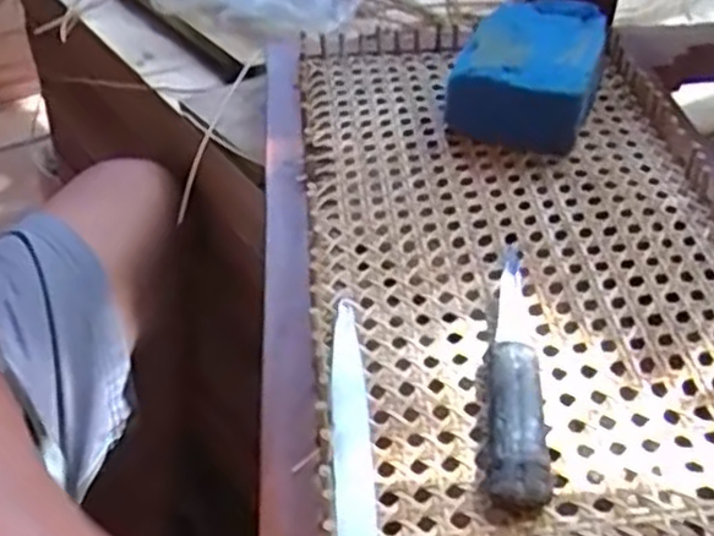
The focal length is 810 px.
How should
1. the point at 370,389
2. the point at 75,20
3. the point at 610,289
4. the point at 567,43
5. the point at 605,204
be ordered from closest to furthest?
the point at 370,389, the point at 610,289, the point at 605,204, the point at 567,43, the point at 75,20

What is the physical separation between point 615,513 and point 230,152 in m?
0.401

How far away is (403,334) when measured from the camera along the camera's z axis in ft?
1.345

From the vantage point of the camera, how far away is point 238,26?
28.61 inches

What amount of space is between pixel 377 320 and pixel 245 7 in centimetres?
42.0

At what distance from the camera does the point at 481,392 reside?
1.242 feet

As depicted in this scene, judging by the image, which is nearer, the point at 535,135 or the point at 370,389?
the point at 370,389

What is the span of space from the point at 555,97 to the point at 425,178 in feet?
0.317

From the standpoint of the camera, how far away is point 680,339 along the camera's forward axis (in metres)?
0.402

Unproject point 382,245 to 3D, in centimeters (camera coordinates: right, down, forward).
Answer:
(1.5, -1.3, 46.7)

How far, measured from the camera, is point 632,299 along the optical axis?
16.84 inches

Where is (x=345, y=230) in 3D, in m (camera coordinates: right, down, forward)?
(-0.006, -0.022, 0.480)

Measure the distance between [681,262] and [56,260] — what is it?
16.82 inches

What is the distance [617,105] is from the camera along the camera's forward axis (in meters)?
0.585

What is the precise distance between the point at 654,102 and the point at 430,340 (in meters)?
0.267

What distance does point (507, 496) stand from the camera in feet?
1.056

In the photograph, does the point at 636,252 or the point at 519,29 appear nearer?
the point at 636,252

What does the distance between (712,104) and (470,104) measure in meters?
0.322

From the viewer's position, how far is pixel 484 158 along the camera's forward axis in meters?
0.536

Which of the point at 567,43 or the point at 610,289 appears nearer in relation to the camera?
the point at 610,289

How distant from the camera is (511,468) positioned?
0.328m

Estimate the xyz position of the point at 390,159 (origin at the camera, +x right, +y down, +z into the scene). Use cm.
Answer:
(2.2, -7.1, 53.6)

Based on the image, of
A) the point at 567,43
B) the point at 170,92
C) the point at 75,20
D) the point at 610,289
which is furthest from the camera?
the point at 75,20
